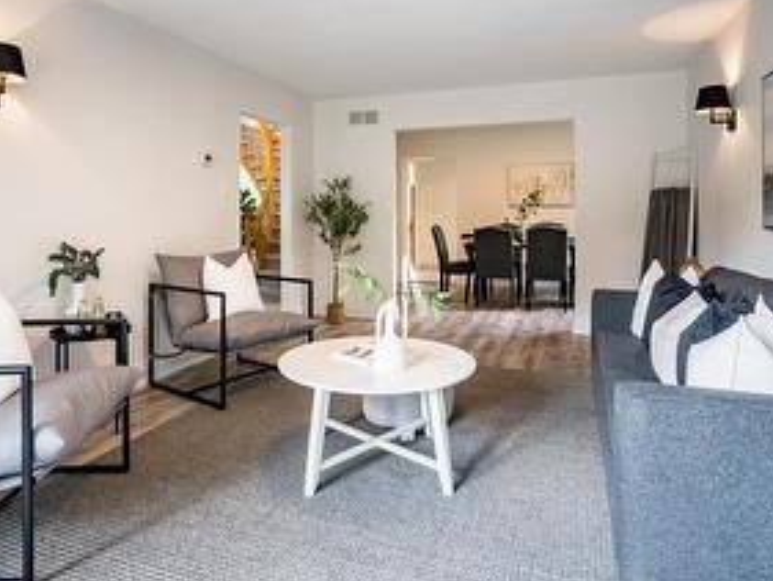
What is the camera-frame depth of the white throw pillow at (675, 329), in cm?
209.3
